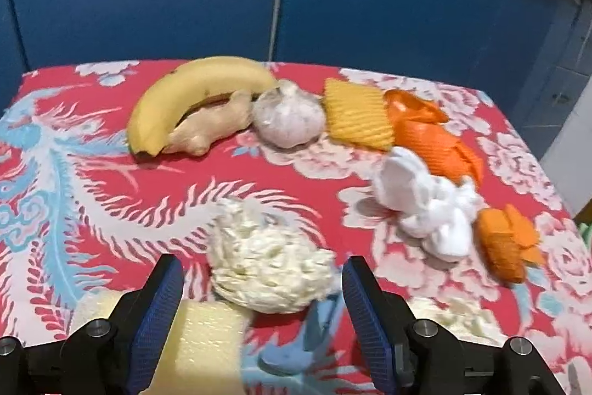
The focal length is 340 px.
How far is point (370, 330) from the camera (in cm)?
8.3
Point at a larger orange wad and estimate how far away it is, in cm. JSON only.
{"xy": [433, 133], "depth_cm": 23.3}
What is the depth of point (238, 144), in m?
0.257
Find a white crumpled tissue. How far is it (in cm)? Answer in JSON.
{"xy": [427, 205], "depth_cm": 18.7}
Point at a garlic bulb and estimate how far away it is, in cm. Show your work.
Pixel: (287, 120)
Endpoints: (261, 137), (314, 96)
Size in pixels = √((314 − 261)² + (137 − 96)²) = 67 px
True size ≈ 5.1 cm
Distance from the camera = focal length × true size / size in pixels = 340 × 5.1 / 67 = 25.9 cm
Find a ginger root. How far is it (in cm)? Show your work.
Pixel: (213, 128)
Endpoints: (198, 109), (218, 141)
Size in pixels = √((218 − 198)² + (141 − 109)²) = 38 px
True size ≈ 2.7 cm
Distance from the camera = focal length × true size / size in pixels = 340 × 2.7 / 38 = 24.2 cm
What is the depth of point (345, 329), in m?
0.164
